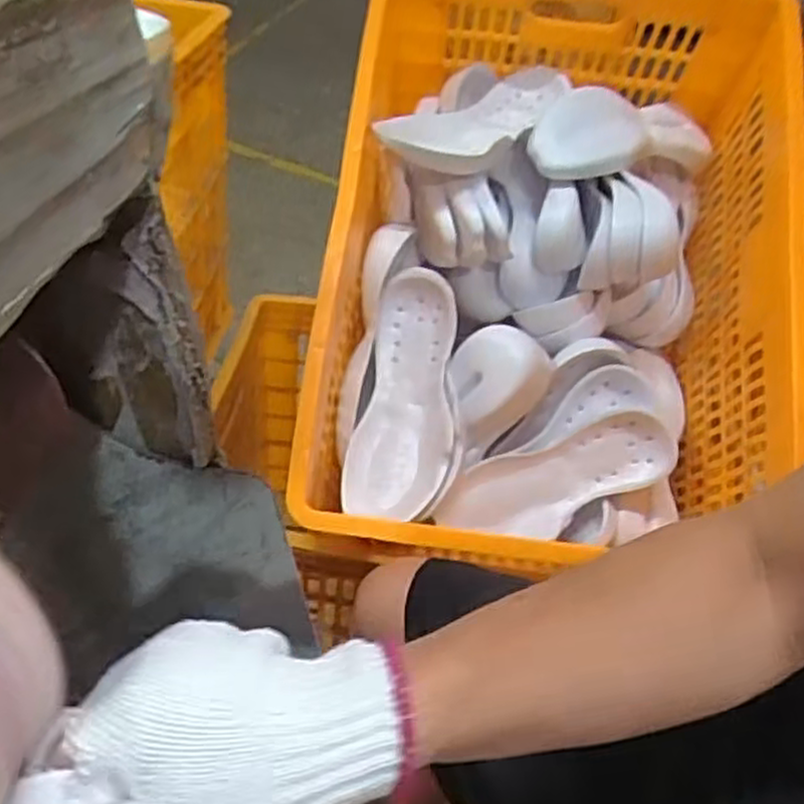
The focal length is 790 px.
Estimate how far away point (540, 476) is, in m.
0.91
